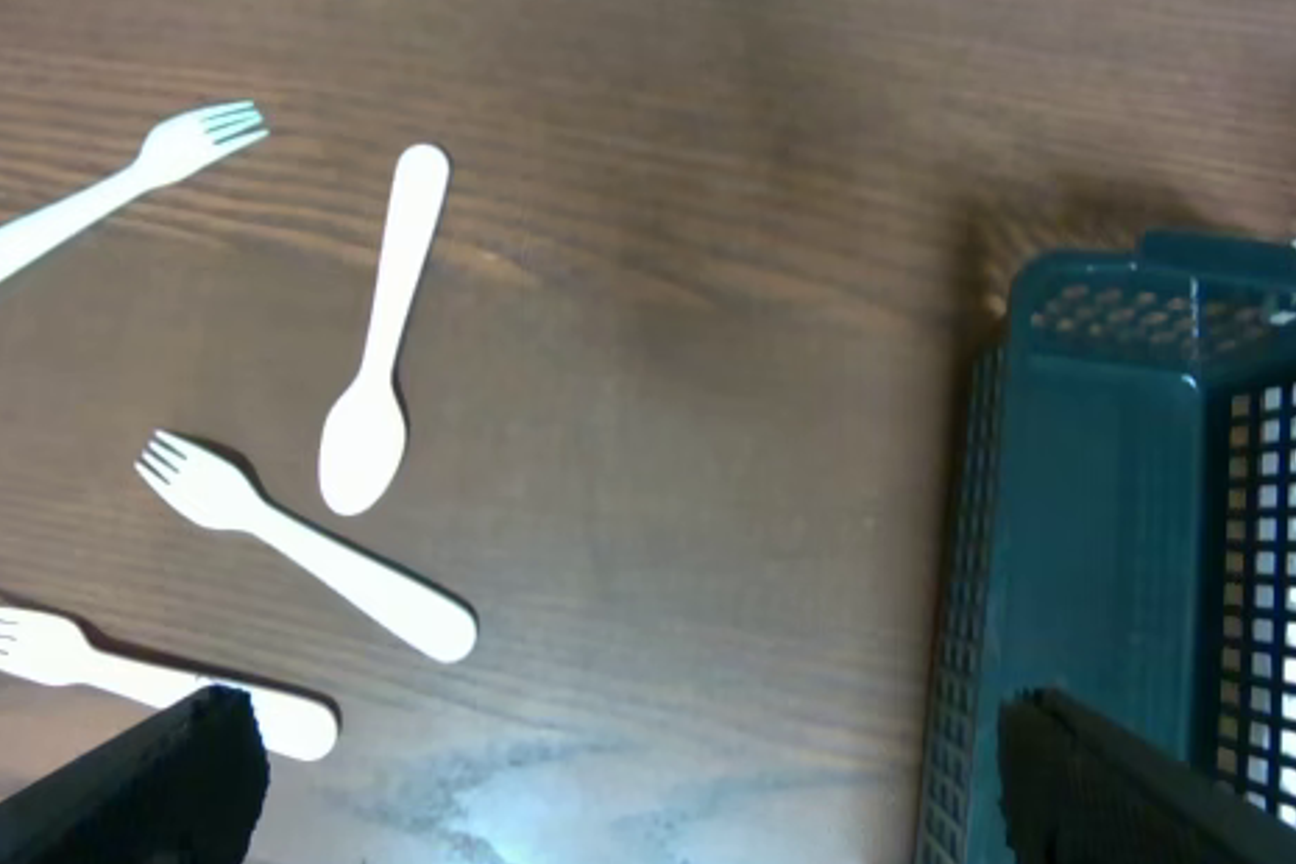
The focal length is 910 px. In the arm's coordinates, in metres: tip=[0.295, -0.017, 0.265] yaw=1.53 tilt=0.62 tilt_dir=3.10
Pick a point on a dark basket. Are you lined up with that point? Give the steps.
Dark basket: pixel (1113, 556)
Where the gripper would land if lowered vertically: (609, 609)
Offset right in the image: about 0.205 m
Offset up in the image: about 0.023 m
Image right, in the arm's axes = (cos(yaw), sin(yaw)) = (cos(1.53), sin(1.53)) = (0.041, 0.999)
Image up, in the arm's axes = (-sin(yaw), cos(yaw)) = (-0.999, 0.041)
Move = offset right * image right + offset up * image up = 0.205 * (0.041, 0.999) + 0.023 * (-0.999, 0.041) = (-0.015, 0.206) m
Target = tip + move = (0.295, -0.017) + (-0.015, 0.206) = (0.280, 0.189) m
Distance to move = sqrt((-0.015)^2 + 0.206^2) = 0.207 m
Lined up (within 0.02 m)? 0.207 >= 0.02, so no
